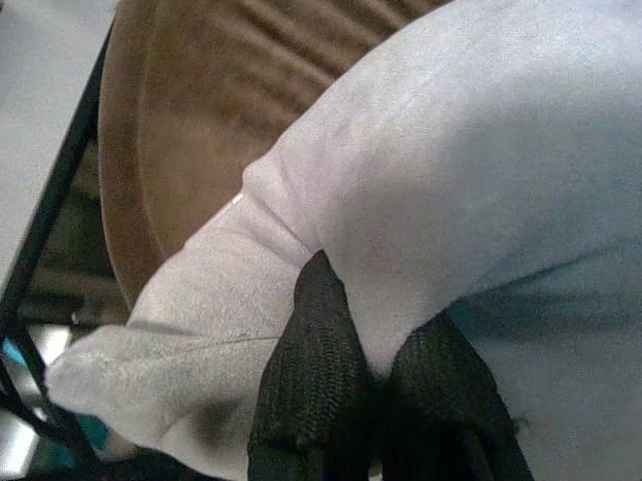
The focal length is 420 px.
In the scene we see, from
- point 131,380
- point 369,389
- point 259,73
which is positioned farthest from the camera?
point 259,73

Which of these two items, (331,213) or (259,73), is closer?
(331,213)

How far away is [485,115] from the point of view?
7.2cm

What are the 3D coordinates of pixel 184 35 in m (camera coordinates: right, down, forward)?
(-0.138, -0.207, 0.424)

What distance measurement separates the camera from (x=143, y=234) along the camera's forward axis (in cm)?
40.3

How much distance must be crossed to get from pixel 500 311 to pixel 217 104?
0.414 m

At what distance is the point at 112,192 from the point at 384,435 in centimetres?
43.3

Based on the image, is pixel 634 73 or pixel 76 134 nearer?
pixel 634 73

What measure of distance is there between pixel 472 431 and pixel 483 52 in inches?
2.73

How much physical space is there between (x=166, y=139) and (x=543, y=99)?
41.0cm

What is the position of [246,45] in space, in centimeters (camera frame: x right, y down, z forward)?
(-7.7, -20.1, 43.3)

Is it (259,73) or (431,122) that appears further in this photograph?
(259,73)

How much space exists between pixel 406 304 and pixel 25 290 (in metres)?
0.575

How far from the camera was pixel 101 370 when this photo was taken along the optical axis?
3.23 inches

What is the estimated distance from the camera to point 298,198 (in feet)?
0.354

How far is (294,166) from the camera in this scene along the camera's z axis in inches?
4.58

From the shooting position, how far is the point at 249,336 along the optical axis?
95 mm

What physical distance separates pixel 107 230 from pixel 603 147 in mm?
447

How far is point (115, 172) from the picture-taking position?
1.408ft

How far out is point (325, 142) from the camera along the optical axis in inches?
4.06

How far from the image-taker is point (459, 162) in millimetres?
68

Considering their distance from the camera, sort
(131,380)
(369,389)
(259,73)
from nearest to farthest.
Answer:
(369,389) < (131,380) < (259,73)

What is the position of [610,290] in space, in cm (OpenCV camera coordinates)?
(5.5, 1.0, 7.8)
